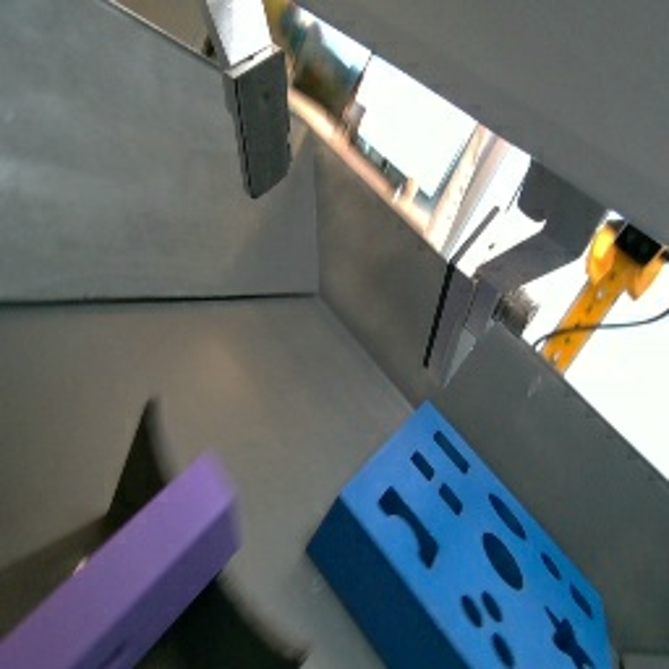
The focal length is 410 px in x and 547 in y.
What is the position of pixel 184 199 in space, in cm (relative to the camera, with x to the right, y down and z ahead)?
(-15.0, -10.6, 42.7)

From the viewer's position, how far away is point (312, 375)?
0.48 m

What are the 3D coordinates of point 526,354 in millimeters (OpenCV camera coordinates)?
(259, 19, 526)

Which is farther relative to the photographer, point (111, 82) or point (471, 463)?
point (471, 463)

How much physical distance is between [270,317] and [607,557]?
45.3 cm

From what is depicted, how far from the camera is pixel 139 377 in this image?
0.32 m

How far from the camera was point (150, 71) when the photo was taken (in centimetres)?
40.5

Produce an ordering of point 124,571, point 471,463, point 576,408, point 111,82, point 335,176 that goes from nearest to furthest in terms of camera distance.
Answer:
point 124,571
point 111,82
point 471,463
point 576,408
point 335,176

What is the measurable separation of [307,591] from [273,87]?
0.797ft

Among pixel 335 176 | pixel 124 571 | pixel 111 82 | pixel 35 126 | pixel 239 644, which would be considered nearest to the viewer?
pixel 124 571

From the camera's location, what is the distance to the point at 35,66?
0.32 meters

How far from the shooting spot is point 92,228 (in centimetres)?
34.2

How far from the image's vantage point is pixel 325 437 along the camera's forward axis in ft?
1.35

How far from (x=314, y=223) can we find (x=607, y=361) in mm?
822

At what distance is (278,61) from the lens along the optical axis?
14.6cm

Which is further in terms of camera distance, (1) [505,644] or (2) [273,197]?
(2) [273,197]

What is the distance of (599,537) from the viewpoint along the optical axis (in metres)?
0.48

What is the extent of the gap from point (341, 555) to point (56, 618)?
0.639ft

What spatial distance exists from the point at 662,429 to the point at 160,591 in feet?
3.83

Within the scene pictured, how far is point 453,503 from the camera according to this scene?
14.92 inches

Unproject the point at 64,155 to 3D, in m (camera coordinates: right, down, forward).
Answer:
(-0.213, -0.109, 0.327)

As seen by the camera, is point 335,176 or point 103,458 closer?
point 103,458

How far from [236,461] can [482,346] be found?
0.36 metres
